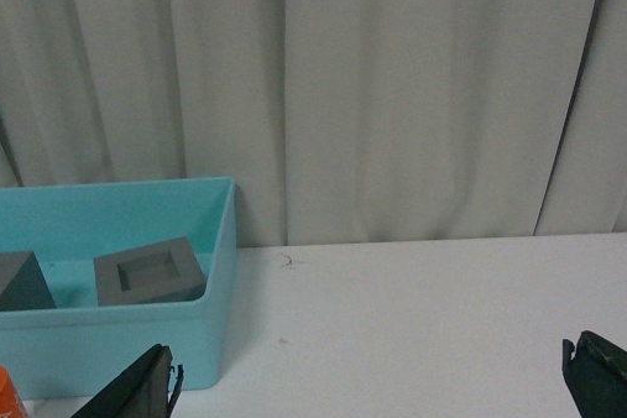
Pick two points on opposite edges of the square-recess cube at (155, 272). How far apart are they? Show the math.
True size ~ 9.3 cm
Edge pixels: (95, 279), (200, 267)
Apparent size = sqrt((200 - 95)**2 + (279 - 267)**2) = 106 px
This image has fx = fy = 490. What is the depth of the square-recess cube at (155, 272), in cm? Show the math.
Depth = focal length * true size / apparent size = 490 * 9.3 / 106 = 43.0 cm
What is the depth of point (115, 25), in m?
0.47
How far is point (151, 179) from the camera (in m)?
0.57
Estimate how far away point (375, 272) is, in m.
0.58
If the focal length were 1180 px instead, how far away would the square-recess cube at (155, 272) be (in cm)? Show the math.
Depth = focal length * true size / apparent size = 1180 * 9.3 / 106 = 103.5 cm
